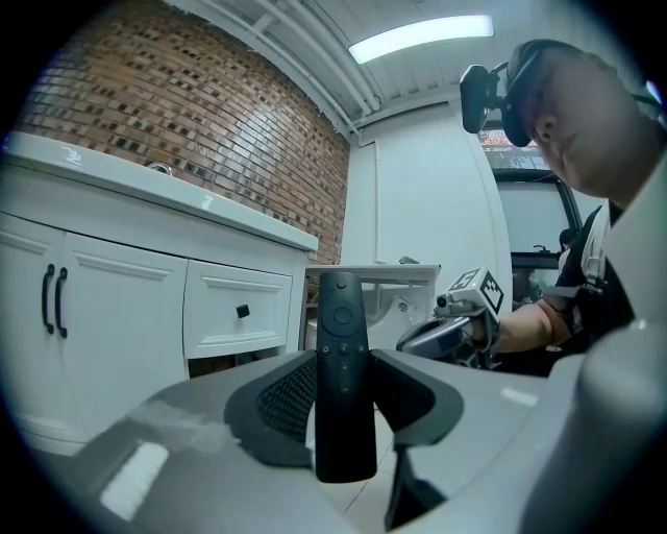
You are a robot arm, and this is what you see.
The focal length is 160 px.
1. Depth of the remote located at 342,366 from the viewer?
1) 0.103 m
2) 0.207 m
1
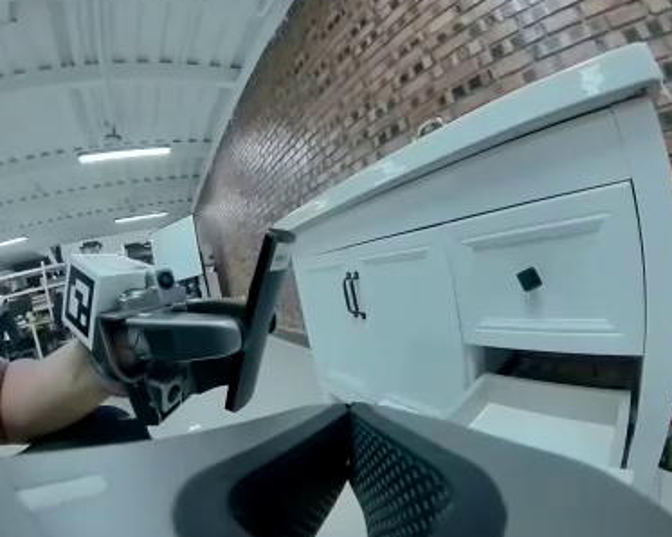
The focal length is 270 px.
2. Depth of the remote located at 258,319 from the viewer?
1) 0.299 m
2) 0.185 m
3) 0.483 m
2
